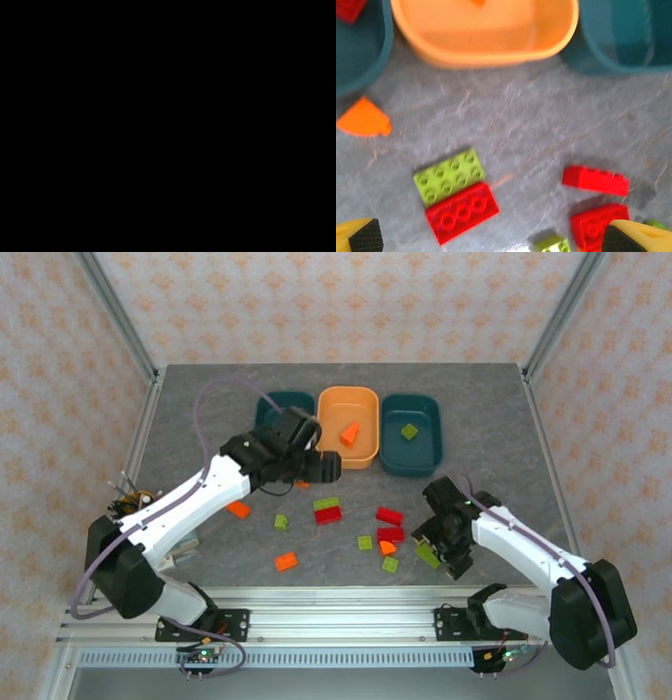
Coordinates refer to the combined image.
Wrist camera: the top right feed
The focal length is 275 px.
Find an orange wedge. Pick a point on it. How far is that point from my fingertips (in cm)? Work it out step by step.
Where the fingertips would meet: at (492, 232), depth ≈ 9.4 cm
Orange wedge: at (363, 118), depth ≈ 22.3 cm
Forward = object depth - fingertip depth = 22.3 - 9.4 = 12.9 cm
Right of the fingertips ≈ -10.4 cm
Down from the fingertips ≈ -4.5 cm
Straight-line distance = sqrt(forward^2 + right^2 + down^2) = sqrt(12.9^2 + (-10.4)^2 + (-4.5)^2) = 17.2 cm
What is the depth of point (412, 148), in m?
0.264
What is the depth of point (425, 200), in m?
0.255
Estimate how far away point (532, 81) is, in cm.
30.6
